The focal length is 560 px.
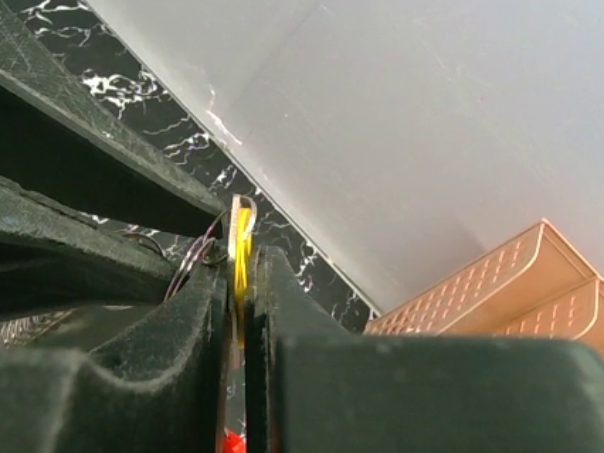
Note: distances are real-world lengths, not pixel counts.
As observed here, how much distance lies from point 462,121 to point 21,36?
583mm

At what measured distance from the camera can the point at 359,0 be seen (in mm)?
625

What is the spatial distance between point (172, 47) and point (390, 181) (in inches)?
13.98

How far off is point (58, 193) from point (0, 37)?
0.042 m

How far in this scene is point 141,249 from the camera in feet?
0.416

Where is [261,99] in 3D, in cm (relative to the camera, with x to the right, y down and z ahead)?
(-5.5, -17.0, 73.9)

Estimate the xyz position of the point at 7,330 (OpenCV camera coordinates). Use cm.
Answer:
(-24.9, 8.8, 46.3)

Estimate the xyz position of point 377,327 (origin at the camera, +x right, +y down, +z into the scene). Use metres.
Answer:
(0.096, 0.128, 0.727)

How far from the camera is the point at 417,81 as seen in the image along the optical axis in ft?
2.104

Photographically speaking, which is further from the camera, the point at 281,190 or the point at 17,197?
the point at 281,190

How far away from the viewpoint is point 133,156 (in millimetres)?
130

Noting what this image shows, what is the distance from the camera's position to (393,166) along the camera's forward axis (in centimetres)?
70.2

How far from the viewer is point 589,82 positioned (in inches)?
22.29

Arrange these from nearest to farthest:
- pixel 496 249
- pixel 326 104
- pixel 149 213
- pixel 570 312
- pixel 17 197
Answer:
pixel 17 197 < pixel 149 213 < pixel 570 312 < pixel 496 249 < pixel 326 104

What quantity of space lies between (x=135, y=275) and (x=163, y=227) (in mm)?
28

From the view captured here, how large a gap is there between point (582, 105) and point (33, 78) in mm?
586

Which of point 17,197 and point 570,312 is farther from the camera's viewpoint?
point 570,312

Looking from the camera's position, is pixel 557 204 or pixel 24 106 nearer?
pixel 24 106

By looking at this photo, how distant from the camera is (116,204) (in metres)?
0.143

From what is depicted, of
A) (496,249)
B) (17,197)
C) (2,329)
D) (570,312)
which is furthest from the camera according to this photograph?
(496,249)

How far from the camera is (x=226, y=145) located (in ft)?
2.543

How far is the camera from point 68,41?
2.291 ft

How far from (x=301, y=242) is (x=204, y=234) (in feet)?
2.015
